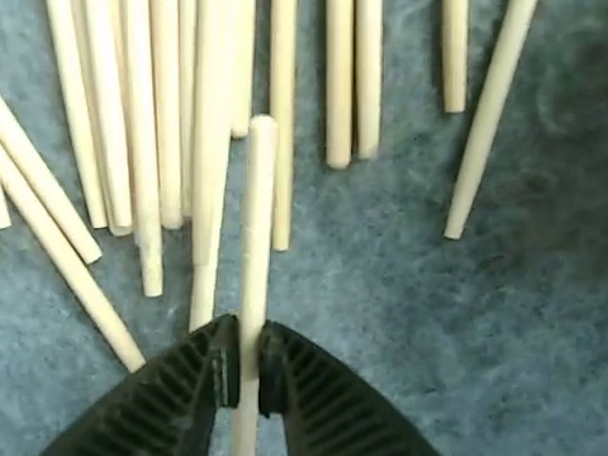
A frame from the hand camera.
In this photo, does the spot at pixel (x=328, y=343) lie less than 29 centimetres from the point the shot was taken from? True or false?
True

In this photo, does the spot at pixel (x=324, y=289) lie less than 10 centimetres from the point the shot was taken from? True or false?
False

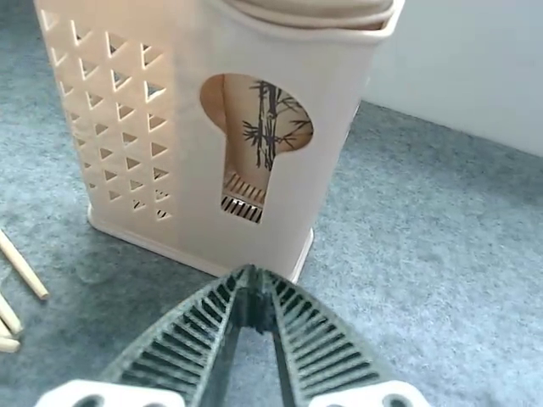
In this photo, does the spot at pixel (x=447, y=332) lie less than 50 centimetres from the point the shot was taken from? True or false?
True

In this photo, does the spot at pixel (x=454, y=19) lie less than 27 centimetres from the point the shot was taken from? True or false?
False

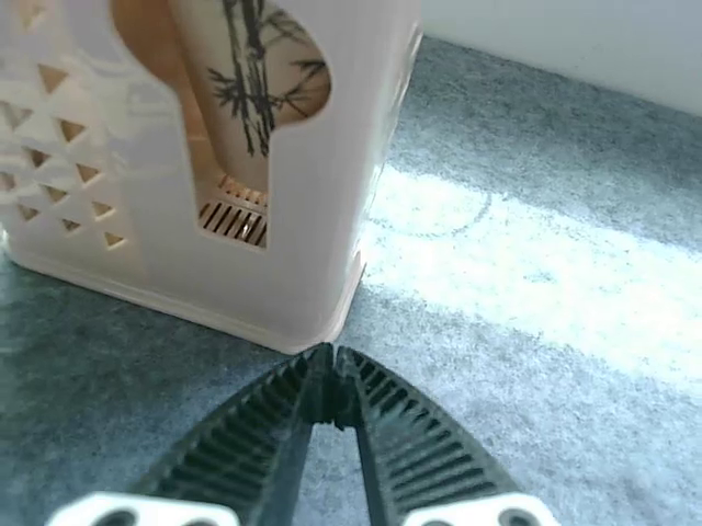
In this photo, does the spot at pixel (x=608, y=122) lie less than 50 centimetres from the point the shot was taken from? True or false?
True

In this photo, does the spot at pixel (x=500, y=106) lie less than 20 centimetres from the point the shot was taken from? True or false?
False

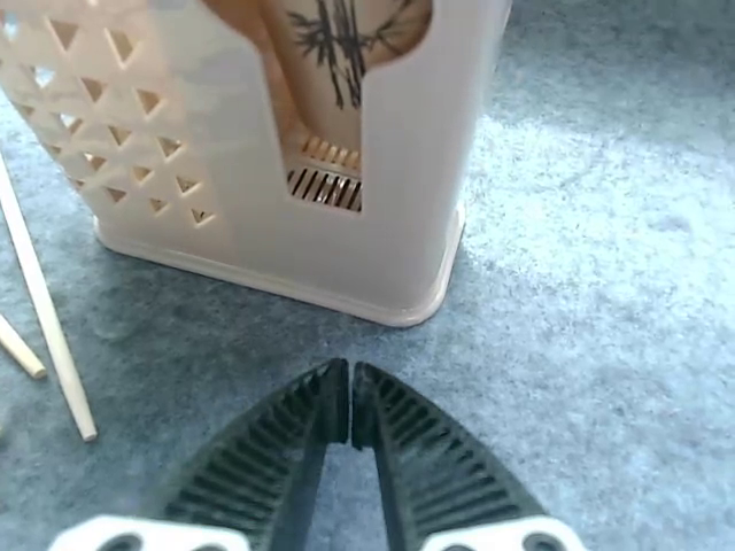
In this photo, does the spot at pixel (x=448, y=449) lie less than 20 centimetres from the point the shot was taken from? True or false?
True

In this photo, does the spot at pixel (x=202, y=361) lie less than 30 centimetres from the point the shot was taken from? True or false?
True

